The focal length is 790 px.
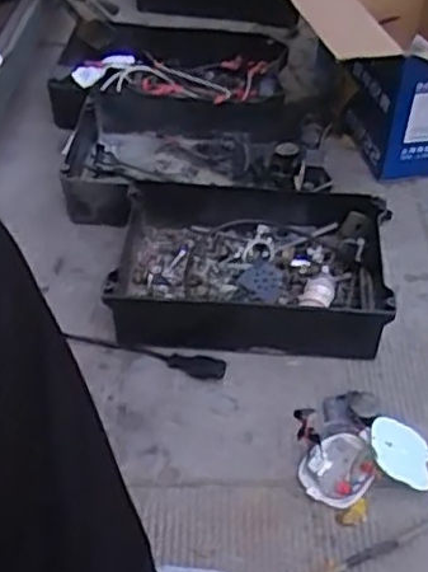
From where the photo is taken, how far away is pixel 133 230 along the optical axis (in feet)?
3.490

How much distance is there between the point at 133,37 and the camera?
54.80 inches

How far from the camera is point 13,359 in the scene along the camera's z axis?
0.455m

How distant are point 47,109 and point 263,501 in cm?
73.0

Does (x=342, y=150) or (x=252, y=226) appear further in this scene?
(x=342, y=150)

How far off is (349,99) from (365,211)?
0.327 metres

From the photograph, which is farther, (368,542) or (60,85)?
(60,85)

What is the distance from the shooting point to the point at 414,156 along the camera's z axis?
3.818 ft

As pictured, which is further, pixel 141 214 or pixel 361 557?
pixel 141 214

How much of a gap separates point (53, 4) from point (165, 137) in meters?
0.328

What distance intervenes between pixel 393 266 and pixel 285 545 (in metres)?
0.427

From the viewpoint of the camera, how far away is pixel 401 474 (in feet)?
2.605

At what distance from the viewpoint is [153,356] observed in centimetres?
93.2

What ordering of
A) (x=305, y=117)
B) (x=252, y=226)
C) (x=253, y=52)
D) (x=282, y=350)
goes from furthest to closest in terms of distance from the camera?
(x=253, y=52)
(x=305, y=117)
(x=252, y=226)
(x=282, y=350)

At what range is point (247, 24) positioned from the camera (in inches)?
58.14

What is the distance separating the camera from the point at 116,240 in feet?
3.499

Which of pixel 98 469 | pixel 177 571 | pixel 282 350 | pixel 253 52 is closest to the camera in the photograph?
pixel 98 469

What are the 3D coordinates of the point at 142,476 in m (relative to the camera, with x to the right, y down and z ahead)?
(-0.074, 0.197, 0.829)

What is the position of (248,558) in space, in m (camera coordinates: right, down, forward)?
(0.033, 0.261, 0.761)

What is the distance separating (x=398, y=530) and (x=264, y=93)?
2.380 ft

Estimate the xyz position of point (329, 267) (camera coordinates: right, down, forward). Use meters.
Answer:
(0.147, -0.023, 0.992)

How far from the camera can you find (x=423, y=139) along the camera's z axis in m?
1.148

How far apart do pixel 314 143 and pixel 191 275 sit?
0.281 meters
